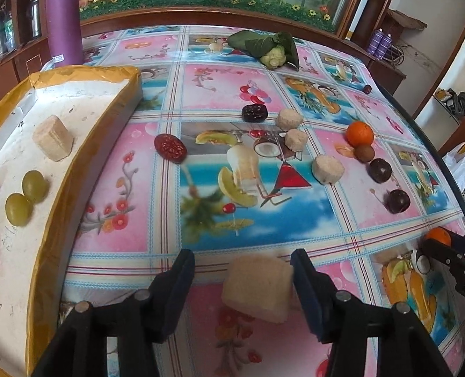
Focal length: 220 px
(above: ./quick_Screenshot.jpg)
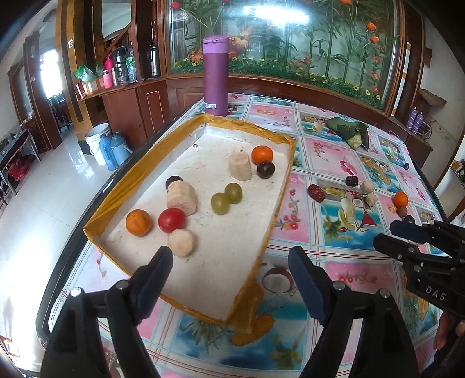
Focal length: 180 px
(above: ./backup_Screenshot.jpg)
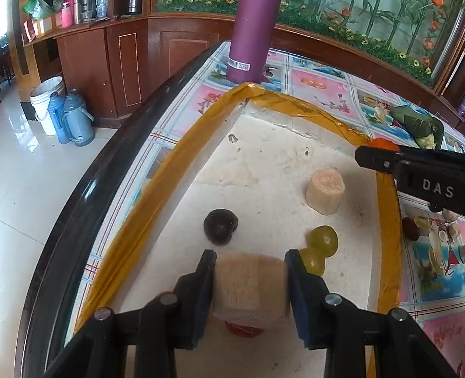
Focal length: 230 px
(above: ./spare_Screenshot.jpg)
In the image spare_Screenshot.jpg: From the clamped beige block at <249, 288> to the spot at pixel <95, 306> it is 88 millimetres.
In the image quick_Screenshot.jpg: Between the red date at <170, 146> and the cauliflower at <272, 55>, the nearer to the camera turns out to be the red date.
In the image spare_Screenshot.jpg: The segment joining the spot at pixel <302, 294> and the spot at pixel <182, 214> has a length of 127 millimetres.
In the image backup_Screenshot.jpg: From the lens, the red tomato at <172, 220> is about 188 millimetres away.
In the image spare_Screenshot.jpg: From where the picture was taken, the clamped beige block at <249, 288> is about 91 millimetres away.
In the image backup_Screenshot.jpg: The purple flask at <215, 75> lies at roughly 347 millimetres from the camera.
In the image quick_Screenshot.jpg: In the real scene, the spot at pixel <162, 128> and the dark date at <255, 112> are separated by 90 millimetres, point to point.
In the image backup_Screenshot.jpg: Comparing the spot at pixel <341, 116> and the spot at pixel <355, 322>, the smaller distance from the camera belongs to the spot at pixel <355, 322>.
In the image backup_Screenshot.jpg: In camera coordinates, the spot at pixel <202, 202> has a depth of 237 millimetres.
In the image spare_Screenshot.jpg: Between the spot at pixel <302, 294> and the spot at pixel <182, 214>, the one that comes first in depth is the spot at pixel <302, 294>.
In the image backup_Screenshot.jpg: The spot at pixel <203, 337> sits 128 millimetres from the camera.
